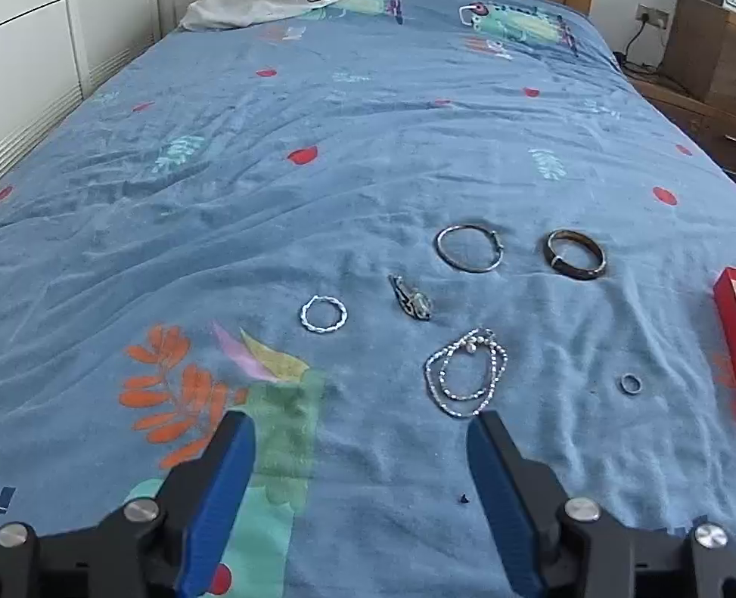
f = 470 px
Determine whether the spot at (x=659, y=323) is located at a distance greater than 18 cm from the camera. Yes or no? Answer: Yes
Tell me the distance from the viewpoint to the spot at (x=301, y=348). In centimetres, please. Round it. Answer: 38 cm
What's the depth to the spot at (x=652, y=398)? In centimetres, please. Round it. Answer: 34 cm
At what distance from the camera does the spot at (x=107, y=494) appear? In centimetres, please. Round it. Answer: 28 cm
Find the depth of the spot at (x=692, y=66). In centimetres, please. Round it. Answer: 142 cm
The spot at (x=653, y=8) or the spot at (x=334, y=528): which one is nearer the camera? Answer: The spot at (x=334, y=528)
